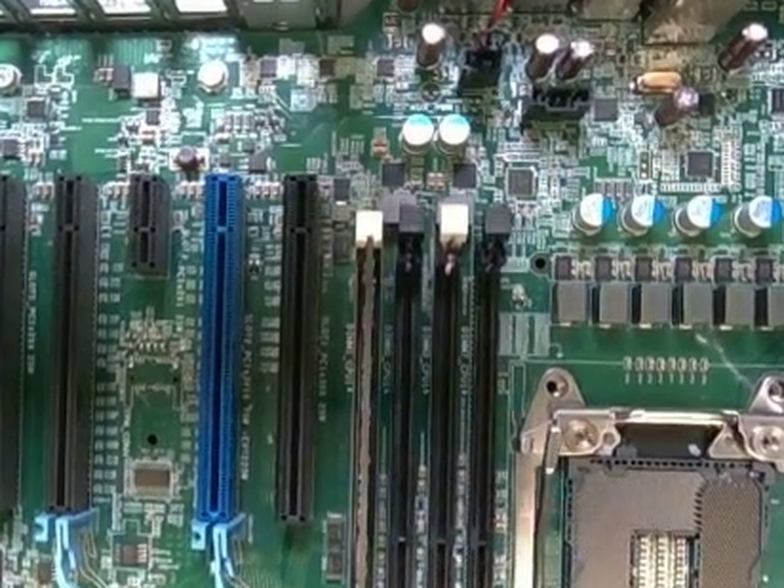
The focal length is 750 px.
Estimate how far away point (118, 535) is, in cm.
20.5
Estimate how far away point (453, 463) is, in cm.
19.6
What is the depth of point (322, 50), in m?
0.203
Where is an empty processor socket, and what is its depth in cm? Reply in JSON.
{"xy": [659, 573], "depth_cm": 19.4}
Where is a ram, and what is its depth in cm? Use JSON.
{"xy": [366, 495], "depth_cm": 19.7}
